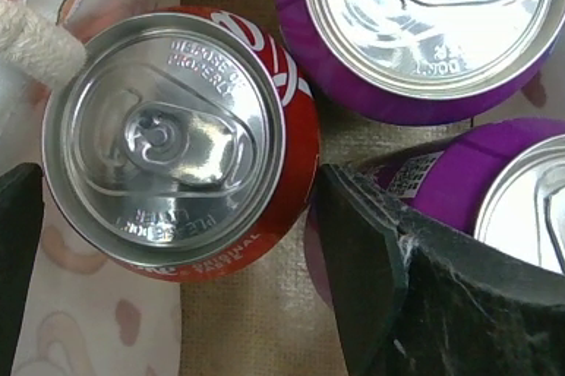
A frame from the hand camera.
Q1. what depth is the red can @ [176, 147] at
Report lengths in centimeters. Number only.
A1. 12.1

